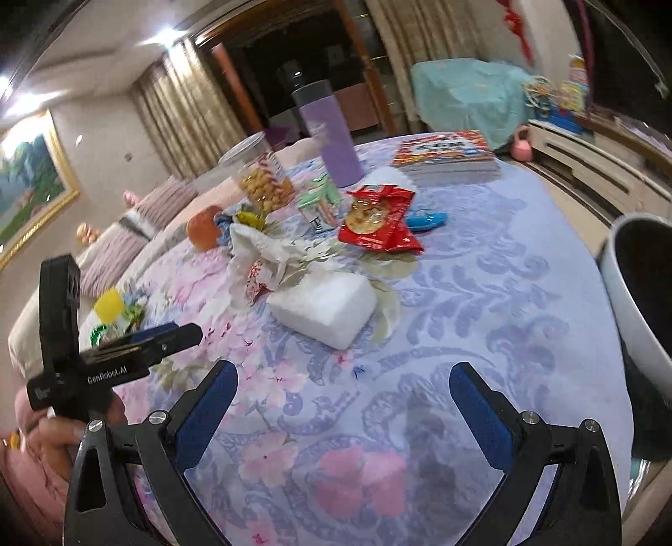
The range offset of the spot at (x=425, y=268) beyond the spot at (x=487, y=422) is 13.6 cm.
From where the picture was taken, the spot at (x=425, y=182) is about 32.5 cm away.
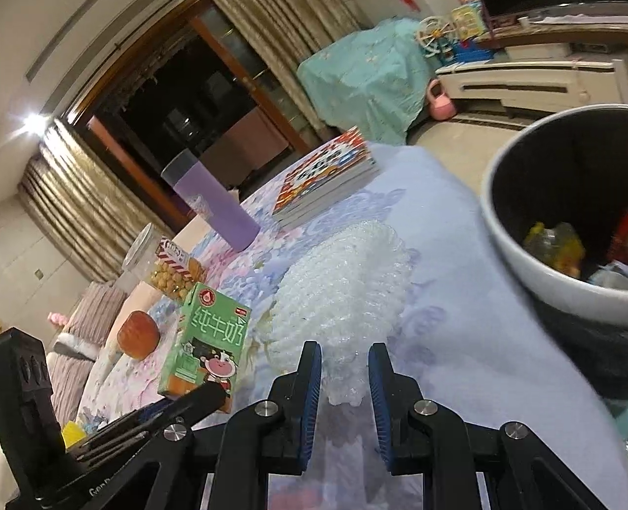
From where the picture was taken, the spot at (x=283, y=158) is about 357.0 cm away.
